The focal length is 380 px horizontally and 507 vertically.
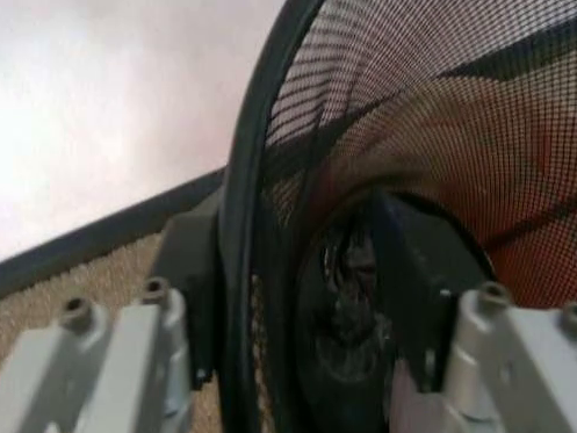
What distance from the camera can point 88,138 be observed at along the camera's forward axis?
0.727ft

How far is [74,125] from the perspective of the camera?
0.684ft

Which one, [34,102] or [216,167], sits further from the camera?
[216,167]

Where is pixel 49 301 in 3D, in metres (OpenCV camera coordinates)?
(-0.218, 0.058, 0.332)

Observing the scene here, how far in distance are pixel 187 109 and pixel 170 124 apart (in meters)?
0.015

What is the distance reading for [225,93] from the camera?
24.8cm

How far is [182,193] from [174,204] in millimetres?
12

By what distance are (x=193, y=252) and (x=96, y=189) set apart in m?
0.201

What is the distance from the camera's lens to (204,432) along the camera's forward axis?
1.132ft

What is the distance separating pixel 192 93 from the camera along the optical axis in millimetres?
231

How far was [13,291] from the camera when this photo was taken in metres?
0.328

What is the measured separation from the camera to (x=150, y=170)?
27.6 centimetres

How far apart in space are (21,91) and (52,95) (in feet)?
0.060

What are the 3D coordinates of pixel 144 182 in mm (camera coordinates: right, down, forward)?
(-111, -19, 285)

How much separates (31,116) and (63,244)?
137mm

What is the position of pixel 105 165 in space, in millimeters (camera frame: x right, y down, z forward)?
(-124, -26, 249)

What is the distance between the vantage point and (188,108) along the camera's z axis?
0.240 meters

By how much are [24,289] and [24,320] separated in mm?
21

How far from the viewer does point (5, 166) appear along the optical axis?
0.690 ft
